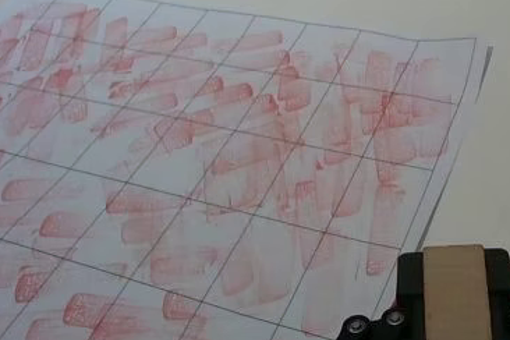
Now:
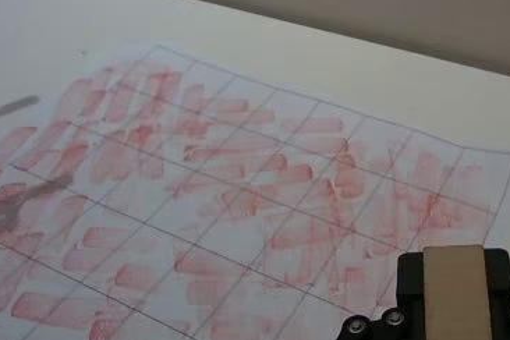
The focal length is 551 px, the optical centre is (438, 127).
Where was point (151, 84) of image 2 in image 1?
[68, 25]
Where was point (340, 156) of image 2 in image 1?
[282, 69]
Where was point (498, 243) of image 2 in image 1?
[463, 134]
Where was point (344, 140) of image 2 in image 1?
[285, 51]
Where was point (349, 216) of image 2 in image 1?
[295, 129]
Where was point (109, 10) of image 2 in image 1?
out of view
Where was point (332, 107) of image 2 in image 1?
[269, 21]
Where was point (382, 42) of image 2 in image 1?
out of view
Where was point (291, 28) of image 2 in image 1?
out of view
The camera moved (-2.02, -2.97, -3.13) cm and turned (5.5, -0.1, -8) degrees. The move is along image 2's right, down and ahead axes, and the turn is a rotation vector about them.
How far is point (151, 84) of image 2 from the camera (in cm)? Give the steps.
Match in image 1: (68, 25)
Lens distortion: small
With the camera's turn undone = (68, 25) rotated by (-5.5, 0.1, 8) degrees = (90, 30)
Shift in x = 90 - 151 = -61 px
Pixels from centre = 90 - 438 = -348 px
Depth = (focal length * move right - pixels from centre * move ahead) / shift = (551 * (-2.02) - (-348) * (-3.13)) / (-61) = (-1113.02 - 1089.24) / (-61) = -2202.26 / (-61) = 36.1 cm
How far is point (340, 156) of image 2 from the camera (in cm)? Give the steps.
Match in image 1: (282, 69)
Lens distortion: small
With the camera's turn undone = (282, 69) rotated by (-5.5, 0.1, 8) degrees = (290, 101)
Shift in y = 101 - 156 = -55 px
Pixels from centre = 101 - 127 = -26 px
Depth = (focal length * move down - pixels from centre * move ahead) / shift = (551 * (-2.97) - (-26) * (-3.13)) / (-55) = (-1636.47 - 81.38) / (-55) = -1717.85 / (-55) = 31.2 cm
